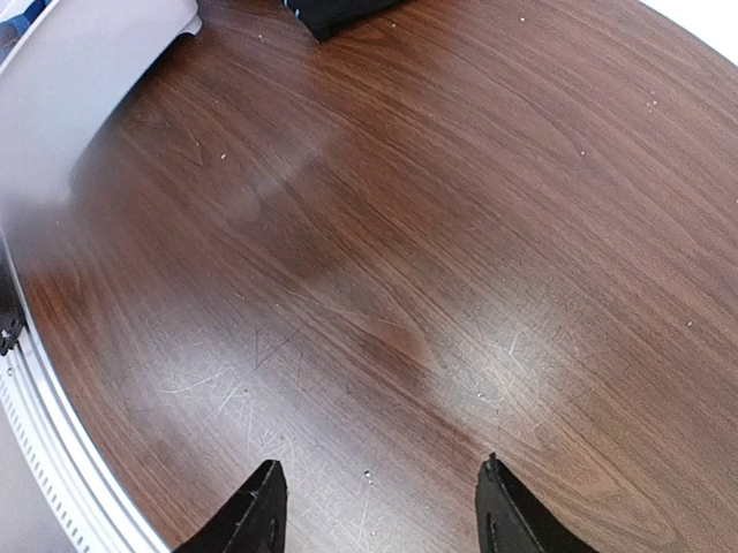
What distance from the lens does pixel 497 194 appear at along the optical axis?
262 millimetres

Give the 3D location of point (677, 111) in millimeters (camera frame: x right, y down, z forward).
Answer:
(263, -142, 248)

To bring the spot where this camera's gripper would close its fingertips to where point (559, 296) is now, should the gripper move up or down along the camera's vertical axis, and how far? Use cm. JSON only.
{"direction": "up", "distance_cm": 4.0}

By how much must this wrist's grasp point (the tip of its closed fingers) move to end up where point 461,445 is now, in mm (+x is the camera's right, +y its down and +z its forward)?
(54, 54, 136)

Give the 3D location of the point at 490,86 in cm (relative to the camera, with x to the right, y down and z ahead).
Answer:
(9.4, -15.2, 28.4)

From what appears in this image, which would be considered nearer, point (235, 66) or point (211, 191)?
point (211, 191)

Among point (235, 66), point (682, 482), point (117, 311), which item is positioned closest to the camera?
point (682, 482)

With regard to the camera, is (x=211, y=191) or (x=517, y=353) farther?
(x=211, y=191)

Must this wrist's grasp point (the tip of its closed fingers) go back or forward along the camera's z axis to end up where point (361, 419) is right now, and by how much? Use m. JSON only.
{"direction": "forward", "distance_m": 0.152}

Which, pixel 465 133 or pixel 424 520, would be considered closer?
pixel 424 520

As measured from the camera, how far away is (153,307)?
29.6 cm

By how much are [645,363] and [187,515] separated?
1.181ft

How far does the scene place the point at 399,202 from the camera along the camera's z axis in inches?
10.80

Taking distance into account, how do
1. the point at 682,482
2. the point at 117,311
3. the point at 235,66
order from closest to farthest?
the point at 682,482 < the point at 117,311 < the point at 235,66

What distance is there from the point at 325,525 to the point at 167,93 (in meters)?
0.44

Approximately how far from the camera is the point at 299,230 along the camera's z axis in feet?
0.93

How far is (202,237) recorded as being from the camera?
0.30 meters

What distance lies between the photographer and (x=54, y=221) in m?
0.36

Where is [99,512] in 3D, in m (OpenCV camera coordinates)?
(-0.264, 0.228, 0.261)

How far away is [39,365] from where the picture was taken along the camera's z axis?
31.5cm

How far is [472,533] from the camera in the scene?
0.21 m

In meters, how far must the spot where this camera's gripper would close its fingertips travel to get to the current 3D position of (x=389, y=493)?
0.16

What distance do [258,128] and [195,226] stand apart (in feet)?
0.33

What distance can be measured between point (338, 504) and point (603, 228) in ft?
0.86

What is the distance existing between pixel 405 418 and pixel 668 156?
0.935 ft

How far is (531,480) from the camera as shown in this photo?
8.40 inches

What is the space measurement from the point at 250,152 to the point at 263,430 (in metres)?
0.22
